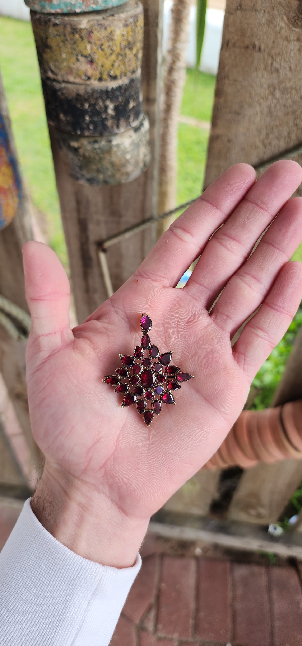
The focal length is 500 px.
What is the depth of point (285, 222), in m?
0.225
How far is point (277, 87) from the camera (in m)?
0.213
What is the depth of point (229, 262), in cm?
23.4
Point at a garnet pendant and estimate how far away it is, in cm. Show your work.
Position in the image: (147, 377)
Edge pixels: (146, 314), (147, 425)
Size in pixels = √((147 - 146)² + (425 - 314)²) = 111 px
Actual size ≈ 5.1 cm
Depth = focal length × actual size / size in pixels = 500 × 5.1 / 111 = 23.0 cm
